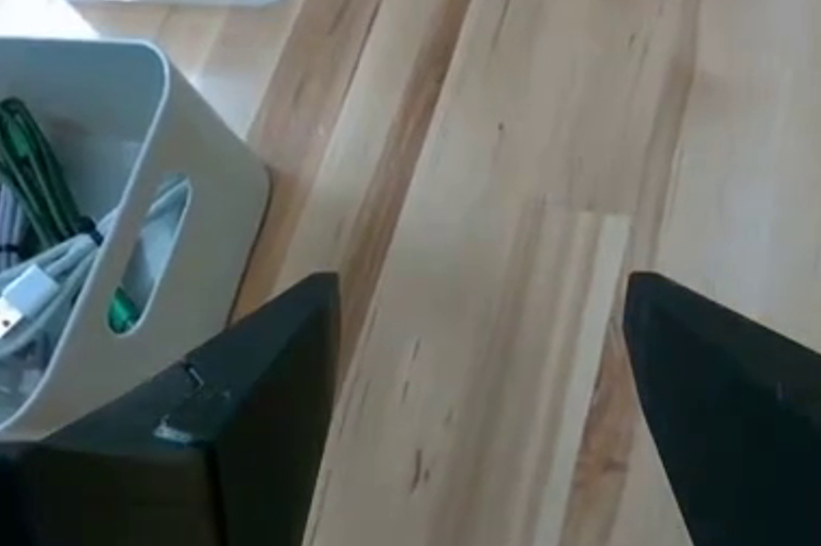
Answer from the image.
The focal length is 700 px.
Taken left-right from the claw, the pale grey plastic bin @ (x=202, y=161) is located 10 cm to the left.
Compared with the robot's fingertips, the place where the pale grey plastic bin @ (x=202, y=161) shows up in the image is higher.
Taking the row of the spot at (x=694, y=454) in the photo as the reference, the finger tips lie above it.
